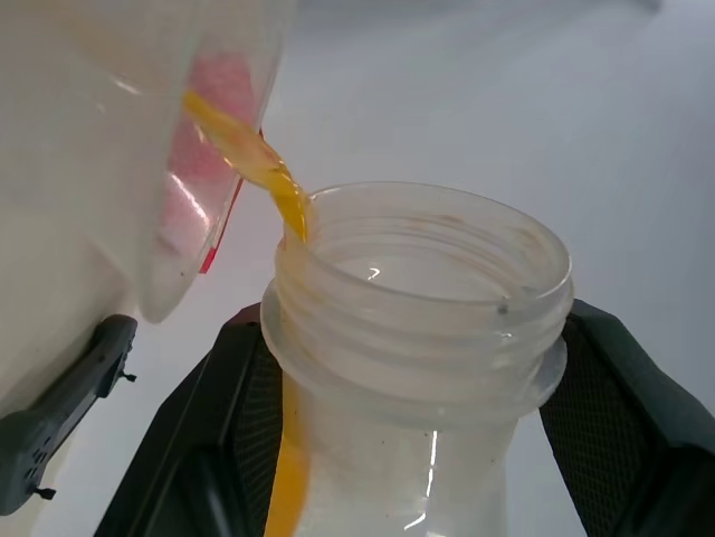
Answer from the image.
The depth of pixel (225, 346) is 7.0 cm.
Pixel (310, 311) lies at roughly 6.7 cm from the camera.
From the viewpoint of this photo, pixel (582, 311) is 7.8 cm away.
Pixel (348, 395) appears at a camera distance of 6.8 cm.
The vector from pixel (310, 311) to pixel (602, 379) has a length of 4.7 cm.
